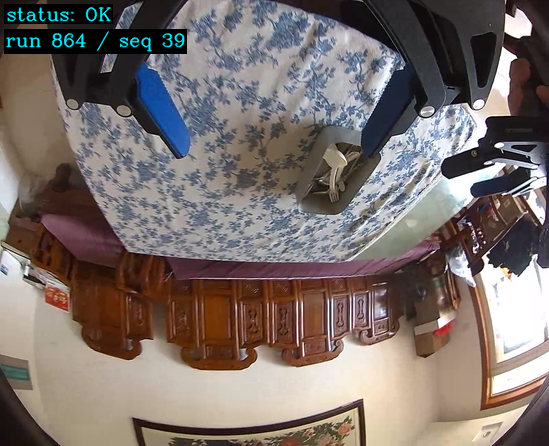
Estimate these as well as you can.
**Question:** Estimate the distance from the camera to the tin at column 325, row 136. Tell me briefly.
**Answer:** About 0.348 m.

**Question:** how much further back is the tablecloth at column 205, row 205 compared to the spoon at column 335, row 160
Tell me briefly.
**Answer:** About 0.133 m.

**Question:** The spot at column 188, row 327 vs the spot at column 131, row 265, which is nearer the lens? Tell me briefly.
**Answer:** The spot at column 131, row 265 is the nearer one.

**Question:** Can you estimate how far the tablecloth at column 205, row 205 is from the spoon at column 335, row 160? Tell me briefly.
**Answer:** Around 0.331 m, point to point.

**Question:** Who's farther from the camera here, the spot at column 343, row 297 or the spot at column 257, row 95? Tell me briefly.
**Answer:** It would be the spot at column 343, row 297.

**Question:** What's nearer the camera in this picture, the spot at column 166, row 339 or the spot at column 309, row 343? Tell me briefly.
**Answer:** I'd say the spot at column 166, row 339.

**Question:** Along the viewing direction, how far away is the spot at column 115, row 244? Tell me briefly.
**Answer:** That's 0.799 m.

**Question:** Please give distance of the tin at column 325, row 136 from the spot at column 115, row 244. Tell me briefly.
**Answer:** Straight line: 1.007 m.

